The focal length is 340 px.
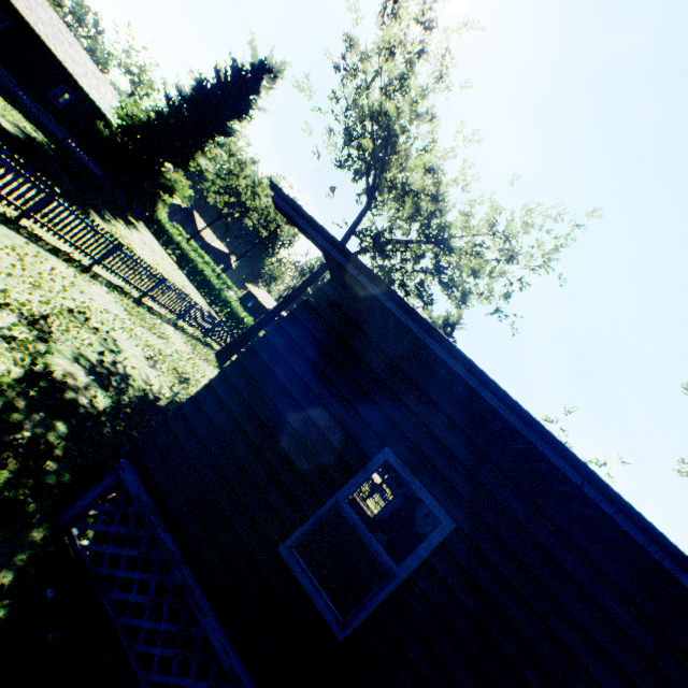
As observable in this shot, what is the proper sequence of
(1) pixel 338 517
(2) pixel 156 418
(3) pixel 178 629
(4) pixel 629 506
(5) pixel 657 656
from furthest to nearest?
(1) pixel 338 517
(2) pixel 156 418
(3) pixel 178 629
(5) pixel 657 656
(4) pixel 629 506

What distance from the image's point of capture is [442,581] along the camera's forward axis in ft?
11.1

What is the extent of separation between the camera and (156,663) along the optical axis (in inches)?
141

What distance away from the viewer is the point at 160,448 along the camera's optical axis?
4215mm

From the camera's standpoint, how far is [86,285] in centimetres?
1050

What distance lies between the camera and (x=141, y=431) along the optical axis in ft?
23.0

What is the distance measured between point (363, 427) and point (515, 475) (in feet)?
5.44

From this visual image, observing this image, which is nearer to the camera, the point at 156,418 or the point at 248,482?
the point at 248,482

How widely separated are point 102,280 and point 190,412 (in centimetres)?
1050

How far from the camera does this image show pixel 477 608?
10.8 feet

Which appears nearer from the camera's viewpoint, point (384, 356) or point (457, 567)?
point (457, 567)

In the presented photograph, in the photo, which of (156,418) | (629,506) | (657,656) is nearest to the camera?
(629,506)

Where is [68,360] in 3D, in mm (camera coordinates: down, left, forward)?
(328, 5436, 6781)

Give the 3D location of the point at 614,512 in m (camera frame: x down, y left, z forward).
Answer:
(1.15, -1.85, 2.35)

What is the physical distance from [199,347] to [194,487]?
45.4ft

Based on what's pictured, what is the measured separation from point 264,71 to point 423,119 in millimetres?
24132

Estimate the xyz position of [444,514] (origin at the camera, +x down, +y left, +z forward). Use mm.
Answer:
(1761, -1039, 3555)

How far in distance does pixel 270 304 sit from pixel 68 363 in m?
63.7

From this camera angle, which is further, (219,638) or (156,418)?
(156,418)

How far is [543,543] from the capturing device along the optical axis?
337 cm

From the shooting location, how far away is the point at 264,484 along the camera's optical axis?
3912mm

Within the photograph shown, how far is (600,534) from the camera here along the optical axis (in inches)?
127

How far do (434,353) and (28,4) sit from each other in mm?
38350
